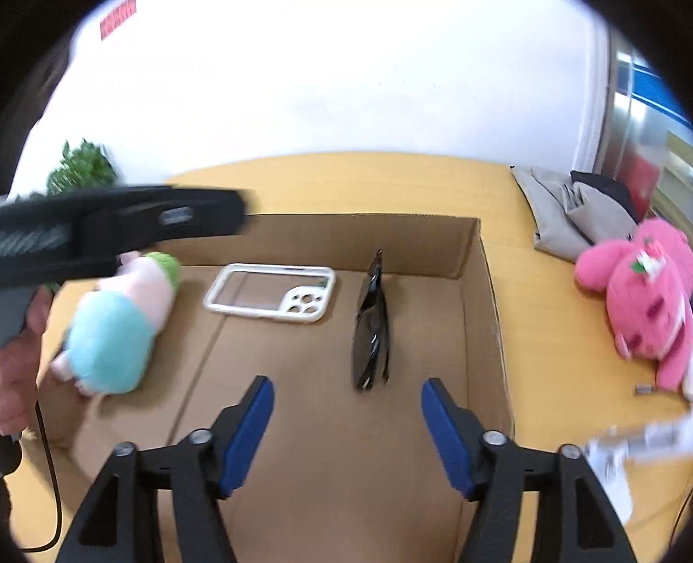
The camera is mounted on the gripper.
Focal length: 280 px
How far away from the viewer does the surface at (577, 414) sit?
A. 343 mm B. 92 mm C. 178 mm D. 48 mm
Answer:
C
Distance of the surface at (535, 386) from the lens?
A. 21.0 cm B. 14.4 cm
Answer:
A
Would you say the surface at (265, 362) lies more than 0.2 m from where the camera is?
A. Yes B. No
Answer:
A
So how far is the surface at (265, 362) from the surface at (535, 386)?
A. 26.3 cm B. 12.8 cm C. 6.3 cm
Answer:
A
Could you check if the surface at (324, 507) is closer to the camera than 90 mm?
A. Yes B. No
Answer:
B
